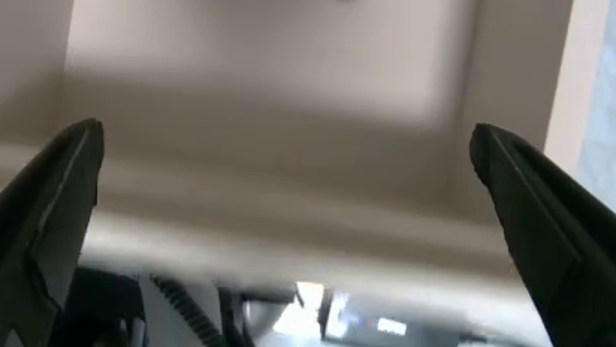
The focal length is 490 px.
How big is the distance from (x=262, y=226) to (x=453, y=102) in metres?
0.22

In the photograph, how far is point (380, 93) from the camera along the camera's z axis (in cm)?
41.2

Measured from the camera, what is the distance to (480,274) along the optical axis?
0.26 metres

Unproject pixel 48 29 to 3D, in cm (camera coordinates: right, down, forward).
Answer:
(-19.8, -11.0, 34.8)

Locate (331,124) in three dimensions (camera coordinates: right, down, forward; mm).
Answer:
(18, -41, 412)

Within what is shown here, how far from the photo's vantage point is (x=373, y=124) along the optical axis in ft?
1.36

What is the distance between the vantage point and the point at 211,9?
0.39 metres

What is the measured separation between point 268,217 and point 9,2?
21.5 centimetres

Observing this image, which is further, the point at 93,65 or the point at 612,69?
the point at 612,69

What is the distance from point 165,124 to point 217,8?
0.11m

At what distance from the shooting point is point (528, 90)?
0.31 metres

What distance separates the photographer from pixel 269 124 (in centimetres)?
40.9

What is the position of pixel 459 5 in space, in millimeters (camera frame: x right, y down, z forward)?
(123, -138, 410)

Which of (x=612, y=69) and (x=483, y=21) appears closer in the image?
(x=483, y=21)

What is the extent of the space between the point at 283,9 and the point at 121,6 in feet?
0.44

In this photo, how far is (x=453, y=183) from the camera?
1.340 feet

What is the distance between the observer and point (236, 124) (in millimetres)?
407

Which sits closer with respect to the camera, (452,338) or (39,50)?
(39,50)

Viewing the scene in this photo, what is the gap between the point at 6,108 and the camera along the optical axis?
0.31 metres

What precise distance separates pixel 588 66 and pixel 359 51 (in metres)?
0.17

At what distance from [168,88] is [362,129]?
166mm
